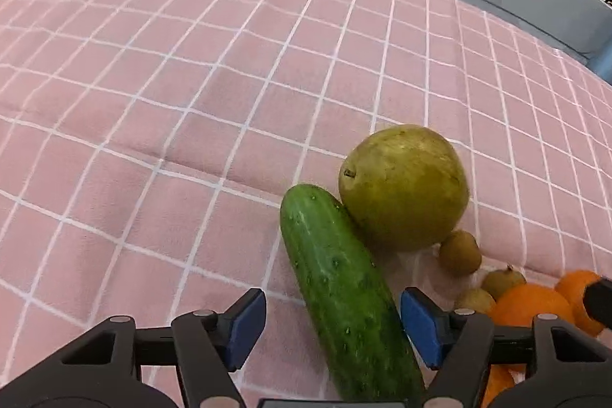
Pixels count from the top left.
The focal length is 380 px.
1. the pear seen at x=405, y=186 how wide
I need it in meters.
Approximately 0.056 meters.
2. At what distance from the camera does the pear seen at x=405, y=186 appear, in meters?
Approximately 0.160 meters.
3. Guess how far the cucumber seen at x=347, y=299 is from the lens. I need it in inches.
Approximately 5.8 inches.
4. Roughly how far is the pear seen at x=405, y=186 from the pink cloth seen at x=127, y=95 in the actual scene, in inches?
Approximately 7.8 inches.
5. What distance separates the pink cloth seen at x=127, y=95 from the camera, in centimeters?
Approximately 22.9 centimeters.
